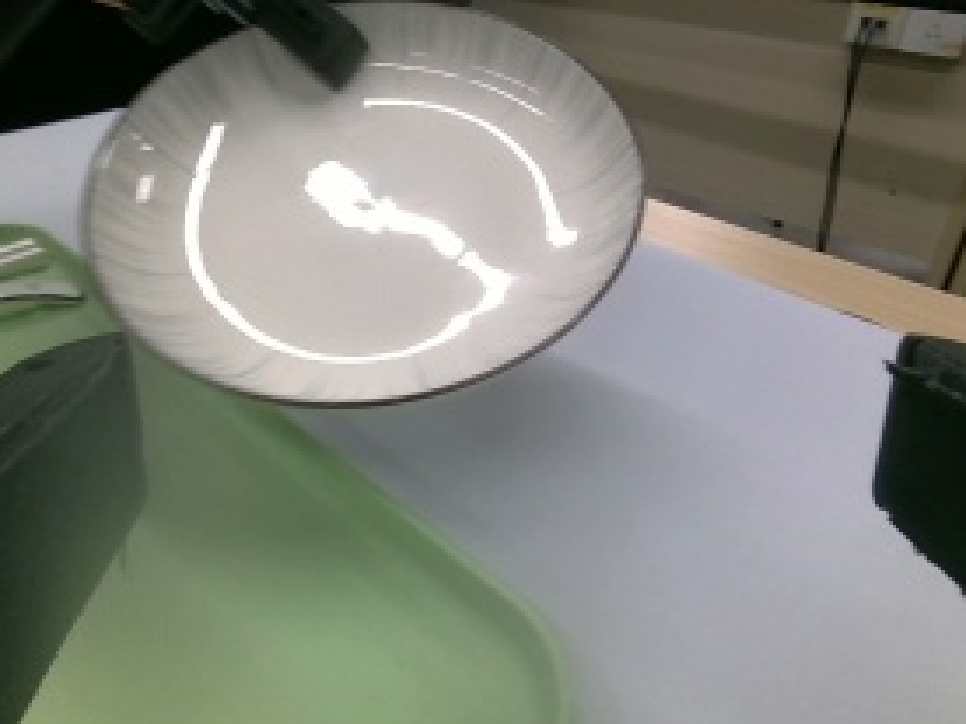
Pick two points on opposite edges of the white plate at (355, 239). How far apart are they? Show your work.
Actual span ~ 18.4 cm
Edges: (97, 272), (630, 139)
Span in pixels = sqrt((630 - 97)**2 + (272 - 139)**2) = 549 px
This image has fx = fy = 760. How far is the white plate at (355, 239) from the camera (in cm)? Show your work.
Depth = focal length * actual span / span in pixels = 760 * 18.4 / 549 = 25.5 cm
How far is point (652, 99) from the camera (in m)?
1.54
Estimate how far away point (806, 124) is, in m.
1.37
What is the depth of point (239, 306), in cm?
24.9
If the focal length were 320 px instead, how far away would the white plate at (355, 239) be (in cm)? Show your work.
Depth = focal length * actual span / span in pixels = 320 * 18.4 / 549 = 10.7 cm
